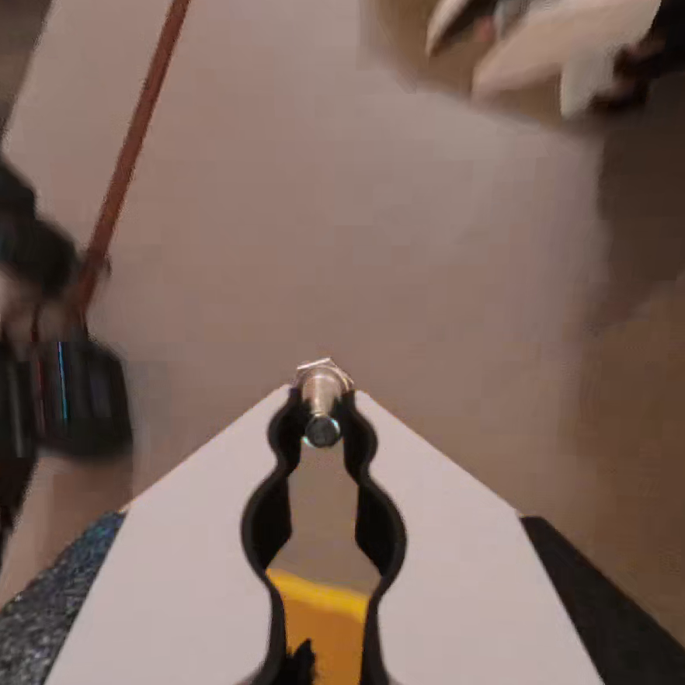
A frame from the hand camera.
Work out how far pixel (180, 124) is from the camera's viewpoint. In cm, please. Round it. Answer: 52
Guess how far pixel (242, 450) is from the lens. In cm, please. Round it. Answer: 11
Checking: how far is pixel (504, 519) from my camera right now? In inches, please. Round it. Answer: 4
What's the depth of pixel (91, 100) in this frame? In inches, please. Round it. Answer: 23
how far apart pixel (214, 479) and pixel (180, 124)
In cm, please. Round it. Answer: 47
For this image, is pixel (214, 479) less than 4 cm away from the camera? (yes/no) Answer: no
